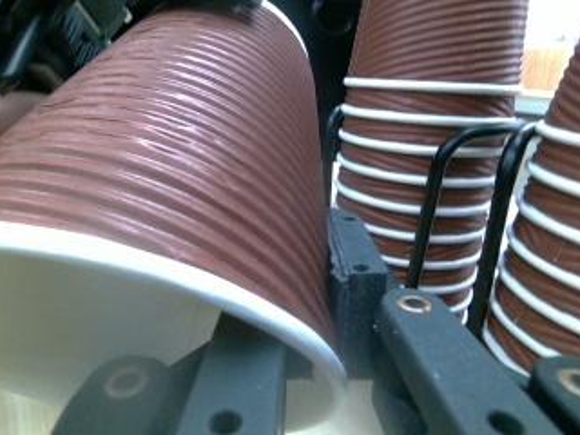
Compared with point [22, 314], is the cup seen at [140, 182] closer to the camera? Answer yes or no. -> yes
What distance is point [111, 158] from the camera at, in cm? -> 6.2cm
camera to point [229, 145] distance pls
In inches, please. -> 3.0in
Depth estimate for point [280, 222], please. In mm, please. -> 75mm
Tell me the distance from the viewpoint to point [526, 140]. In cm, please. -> 15.1cm
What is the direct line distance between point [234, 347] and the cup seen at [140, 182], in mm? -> 30mm
